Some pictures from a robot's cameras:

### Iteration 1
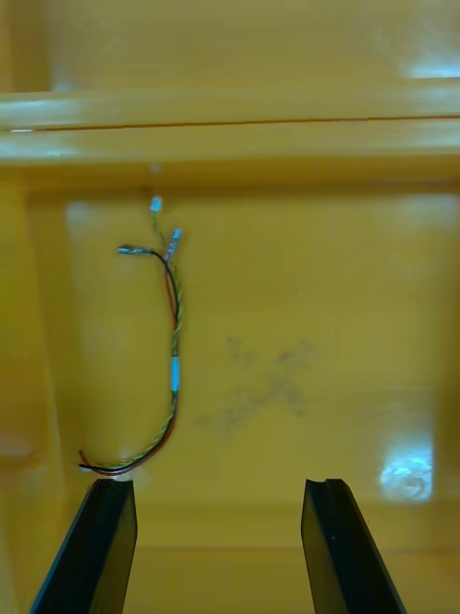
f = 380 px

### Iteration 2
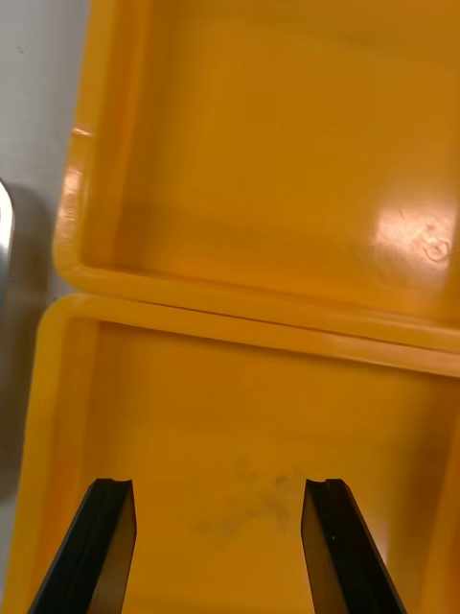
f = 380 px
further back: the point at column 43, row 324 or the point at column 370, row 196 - The point at column 370, row 196.
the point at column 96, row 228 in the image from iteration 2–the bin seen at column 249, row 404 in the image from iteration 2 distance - 17.6 centimeters.
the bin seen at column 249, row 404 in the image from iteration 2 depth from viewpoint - 30.3 centimeters.
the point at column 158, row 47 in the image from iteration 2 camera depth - 28.4 centimeters.
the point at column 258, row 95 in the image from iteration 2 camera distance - 29.0 centimeters.
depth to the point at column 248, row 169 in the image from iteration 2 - 29.2 centimeters.
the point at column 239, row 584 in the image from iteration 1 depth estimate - 26.5 centimeters.
